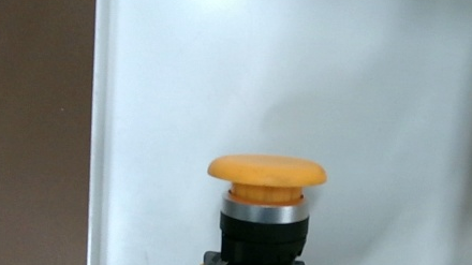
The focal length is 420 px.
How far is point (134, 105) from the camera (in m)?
0.18
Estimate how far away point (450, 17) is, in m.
0.18
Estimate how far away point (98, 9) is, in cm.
17.1
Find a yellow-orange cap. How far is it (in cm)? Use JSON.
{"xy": [264, 179], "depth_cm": 13.1}
